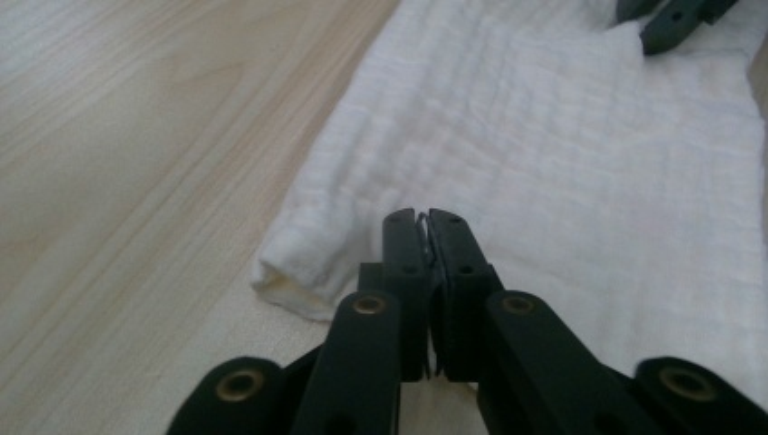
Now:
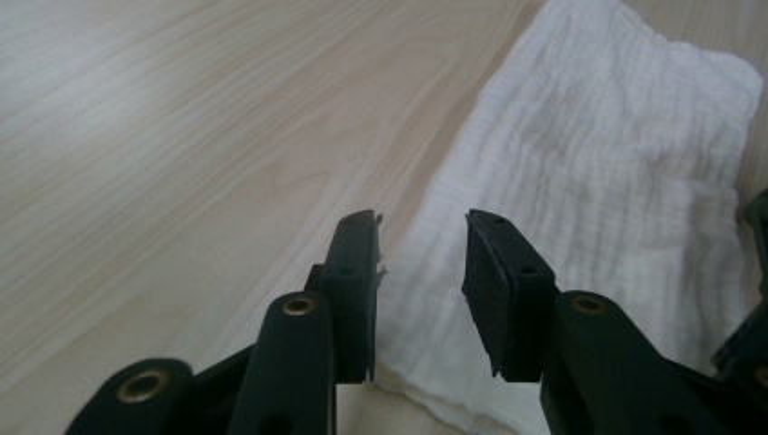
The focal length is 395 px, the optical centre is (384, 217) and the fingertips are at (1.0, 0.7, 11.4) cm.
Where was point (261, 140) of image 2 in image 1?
[157, 28]
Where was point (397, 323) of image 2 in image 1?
[324, 237]
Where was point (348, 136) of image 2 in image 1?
[271, 21]
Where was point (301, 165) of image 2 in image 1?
[208, 57]
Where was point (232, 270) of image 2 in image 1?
[126, 172]
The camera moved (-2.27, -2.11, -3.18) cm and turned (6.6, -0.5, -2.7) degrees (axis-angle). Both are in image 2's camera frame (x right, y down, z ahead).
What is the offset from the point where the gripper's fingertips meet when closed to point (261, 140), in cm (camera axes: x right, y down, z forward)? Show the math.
Match in image 1: (157, 28)
Lens distortion: small
Corrected for the turn = (157, 28) rotated by (-6.6, 0.5, 2.7) degrees = (180, 72)
Parallax in x = 180 - 261 = -81 px
Pixels from centre = 180 - 384 = -204 px
Depth = (focal length * move right - pixels from centre * move ahead) / parallax = (395 * (-2.27) - (-204) * (-3.18)) / (-81) = (-896.65 - 648.72) / (-81) = -1545.37 / (-81) = 19.1 cm
Right of the camera = (x - centre x) * depth / focal length = (261 - 384) * 19.1 / 395 = -5.9 cm
Down from the camera = (y - centre y) * depth / focal length = (140 - 217) * 19.1 / 395 = -3.7 cm
Offset = (right, down, depth) - fingertips = (-5.9, -3.7, 19.1) - (1.0, 0.7, 11.4) = (-6.9, -4.4, 7.7) cm
Is that point where the fingertips would close? no
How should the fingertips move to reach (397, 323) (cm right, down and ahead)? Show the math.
Match in image 1: (324, 237)
Lens distortion: small
Corrected for the turn = (324, 237) rotated by (-6.6, 0.5, 2.7) degrees = (325, 280)
Parallax in x = 325 - 397 = -72 px
Pixels from centre = 325 - 384 = -59 px
Depth = (focal length * move right - pixels from centre * move ahead) / parallax = (395 * (-2.27) - (-59) * (-3.18)) / (-72) = (-896.65 - 187.62) / (-72) = -1084.27 / (-72) = 15.1 cm
Right of the camera = (x - centre x) * depth / focal length = (397 - 384) * 15.1 / 395 = 0.5 cm
Down from the camera = (y - centre y) * depth / focal length = (323 - 217) * 15.1 / 395 = 4.1 cm
Offset = (right, down, depth) - fingertips = (0.5, 4.1, 15.1) - (1.0, 0.7, 11.4) = (-0.5, 3.4, 3.7) cm
Is that point where the fingertips would close? no
